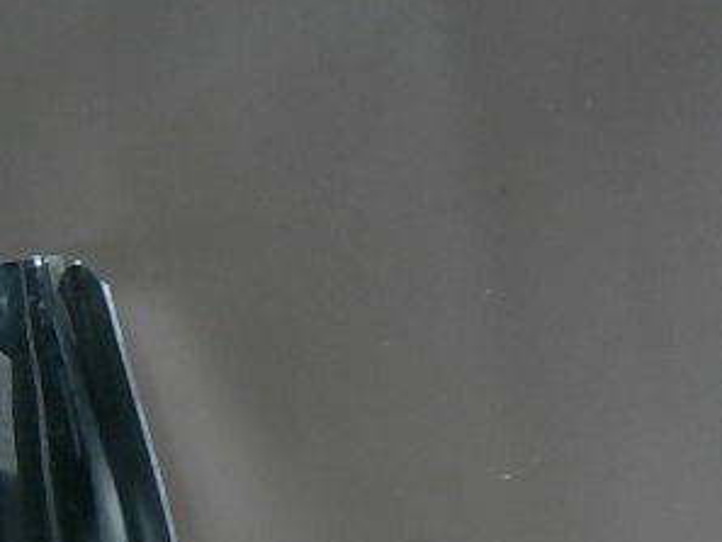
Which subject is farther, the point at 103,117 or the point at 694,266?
the point at 103,117

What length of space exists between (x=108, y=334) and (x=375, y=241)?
0.242 feet

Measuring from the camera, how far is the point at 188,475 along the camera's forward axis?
0.957 feet

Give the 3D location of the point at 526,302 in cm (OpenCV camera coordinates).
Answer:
(4.2, 0.8, 28.2)

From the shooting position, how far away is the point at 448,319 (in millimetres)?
284

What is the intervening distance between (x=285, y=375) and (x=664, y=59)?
124mm

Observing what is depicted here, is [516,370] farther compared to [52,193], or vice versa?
[52,193]

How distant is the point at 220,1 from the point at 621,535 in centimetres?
17.1

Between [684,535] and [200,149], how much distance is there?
15.8 centimetres

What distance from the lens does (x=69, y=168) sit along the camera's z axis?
30.5cm

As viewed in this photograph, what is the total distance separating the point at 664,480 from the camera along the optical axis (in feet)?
0.89

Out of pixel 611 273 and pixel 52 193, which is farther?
pixel 52 193

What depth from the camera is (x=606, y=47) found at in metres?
0.28

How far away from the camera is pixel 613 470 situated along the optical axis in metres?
0.27

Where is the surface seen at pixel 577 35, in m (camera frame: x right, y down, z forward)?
(0.054, -0.059, 0.286)

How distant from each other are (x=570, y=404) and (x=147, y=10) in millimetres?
150

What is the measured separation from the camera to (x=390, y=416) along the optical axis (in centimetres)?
28.4

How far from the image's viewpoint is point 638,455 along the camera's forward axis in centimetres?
27.3

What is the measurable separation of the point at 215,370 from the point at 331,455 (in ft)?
0.12

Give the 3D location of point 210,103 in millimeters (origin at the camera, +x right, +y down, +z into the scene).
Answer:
(-39, -43, 300)

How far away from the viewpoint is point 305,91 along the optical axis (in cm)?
29.7
